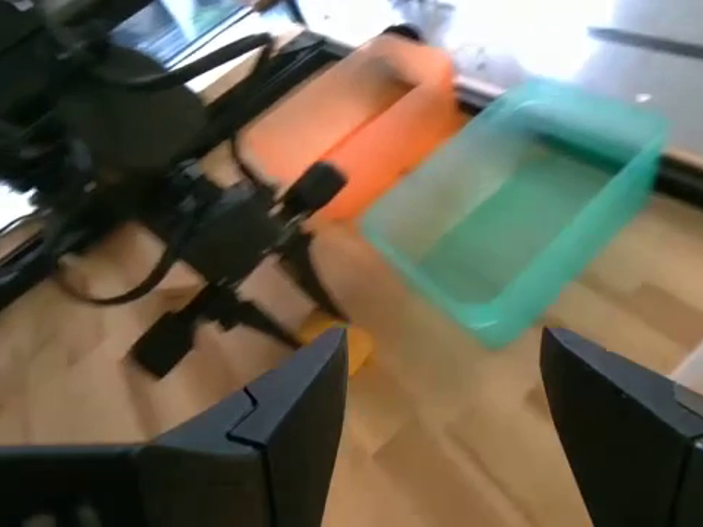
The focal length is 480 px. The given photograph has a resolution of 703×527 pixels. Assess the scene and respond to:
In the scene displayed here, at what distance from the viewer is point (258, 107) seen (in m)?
0.642

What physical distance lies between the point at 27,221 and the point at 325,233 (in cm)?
50.5

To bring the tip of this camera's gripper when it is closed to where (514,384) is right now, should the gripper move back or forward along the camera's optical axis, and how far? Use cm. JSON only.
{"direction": "forward", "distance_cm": 18.3}

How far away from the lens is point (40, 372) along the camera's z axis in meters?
0.498

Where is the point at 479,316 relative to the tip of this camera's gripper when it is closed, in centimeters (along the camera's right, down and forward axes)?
(5.1, 1.2, 16.1)

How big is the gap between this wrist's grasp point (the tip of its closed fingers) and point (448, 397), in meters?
0.211

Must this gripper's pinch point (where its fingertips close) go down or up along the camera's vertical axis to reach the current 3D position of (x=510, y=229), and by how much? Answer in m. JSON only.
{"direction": "up", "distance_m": 0.046}

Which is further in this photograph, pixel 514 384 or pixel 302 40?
pixel 302 40

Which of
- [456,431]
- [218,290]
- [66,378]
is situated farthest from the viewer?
[66,378]

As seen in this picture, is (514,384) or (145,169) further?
(514,384)

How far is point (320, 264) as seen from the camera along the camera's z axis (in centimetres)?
42.6

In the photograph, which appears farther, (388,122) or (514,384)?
(388,122)

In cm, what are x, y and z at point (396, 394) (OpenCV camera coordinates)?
(3.1, 8.9, 32.0)

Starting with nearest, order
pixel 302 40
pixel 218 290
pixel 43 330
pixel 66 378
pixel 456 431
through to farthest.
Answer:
pixel 456 431 < pixel 218 290 < pixel 66 378 < pixel 43 330 < pixel 302 40

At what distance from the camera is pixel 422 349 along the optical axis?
0.332 meters

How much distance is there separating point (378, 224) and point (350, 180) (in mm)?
101

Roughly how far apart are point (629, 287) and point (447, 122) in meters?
0.240

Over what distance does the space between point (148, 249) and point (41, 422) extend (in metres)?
0.193

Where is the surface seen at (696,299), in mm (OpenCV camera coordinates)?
(213, 22, 271)

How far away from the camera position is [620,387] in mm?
70

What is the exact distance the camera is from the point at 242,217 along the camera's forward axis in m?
0.314

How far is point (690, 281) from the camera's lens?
278 millimetres

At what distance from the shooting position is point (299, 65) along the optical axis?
64.6 cm

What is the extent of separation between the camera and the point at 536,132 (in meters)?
0.388

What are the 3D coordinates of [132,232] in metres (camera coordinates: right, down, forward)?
(-0.255, -0.037, 0.589)

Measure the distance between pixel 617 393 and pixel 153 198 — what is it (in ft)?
0.932

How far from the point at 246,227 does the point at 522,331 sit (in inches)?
7.62
